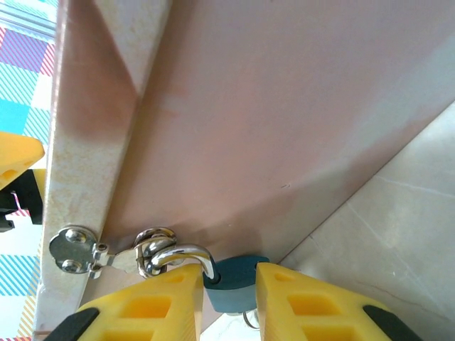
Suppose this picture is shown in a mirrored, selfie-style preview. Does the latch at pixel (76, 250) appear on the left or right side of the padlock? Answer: right
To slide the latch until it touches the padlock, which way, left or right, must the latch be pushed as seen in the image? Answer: right
